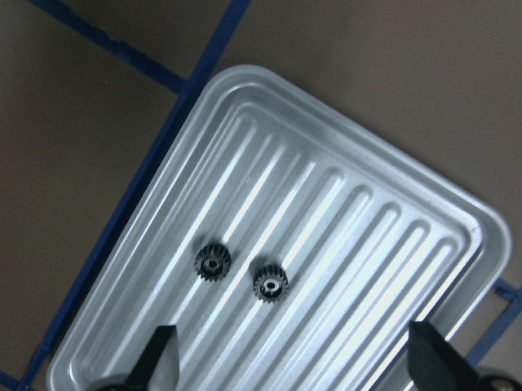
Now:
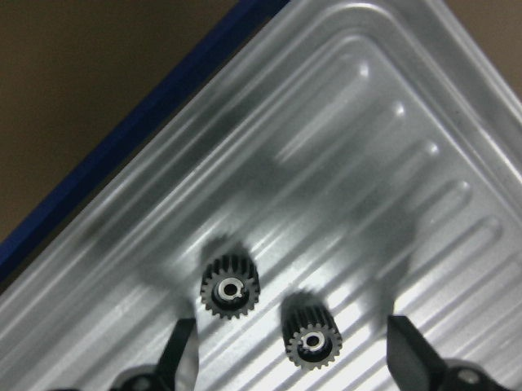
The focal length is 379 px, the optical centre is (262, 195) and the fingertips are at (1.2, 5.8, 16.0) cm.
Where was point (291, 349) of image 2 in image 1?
[256, 288]
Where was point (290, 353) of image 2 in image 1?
[256, 291]
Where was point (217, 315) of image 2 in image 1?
[208, 280]
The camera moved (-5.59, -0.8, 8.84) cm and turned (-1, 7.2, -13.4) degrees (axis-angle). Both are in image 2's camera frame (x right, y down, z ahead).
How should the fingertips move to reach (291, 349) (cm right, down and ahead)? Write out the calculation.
Match in image 1: (256, 288)
Lens distortion: small
With the camera's turn undone = (256, 288) rotated by (1, -7.2, 13.4) degrees = (188, 273)
Shift in x = 188 - 291 = -103 px
Pixels from centre = 188 - 262 = -74 px
Depth = (focal length * move right - pixels from centre * move ahead) / shift = (379 * (-5.59) - (-74) * 8.84) / (-103) = (-2118.61 - (-654.16)) / (-103) = -1464.45 / (-103) = 14.2 cm
Right of the camera = (x - centre x) * depth / focal length = (291 - 262) * 14.2 / 379 = 1.1 cm
Down from the camera = (y - centre y) * depth / focal length = (349 - 195) * 14.2 / 379 = 5.8 cm
Offset = (right, down, depth) - fingertips = (1.1, 5.8, 14.2) - (1.2, 5.8, 16.0) = (-0.1, 0.0, -1.8) cm
Between the fingers? yes
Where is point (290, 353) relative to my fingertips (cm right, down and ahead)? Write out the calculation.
Match in image 1: (256, 291)
Lens distortion: small
With the camera's turn undone = (256, 291) rotated by (1, -7.2, 13.4) degrees = (187, 276)
Shift in x = 187 - 290 = -103 px
Pixels from centre = 187 - 262 = -75 px
Depth = (focal length * move right - pixels from centre * move ahead) / shift = (379 * (-5.59) - (-75) * 8.84) / (-103) = (-2118.61 - (-663)) / (-103) = -1455.61 / (-103) = 14.1 cm
Right of the camera = (x - centre x) * depth / focal length = (290 - 262) * 14.1 / 379 = 1.0 cm
Down from the camera = (y - centre y) * depth / focal length = (353 - 195) * 14.1 / 379 = 5.9 cm
Offset = (right, down, depth) - fingertips = (1.0, 5.9, 14.1) - (1.2, 5.8, 16.0) = (-0.2, 0.1, -1.9) cm
Between the fingers? yes
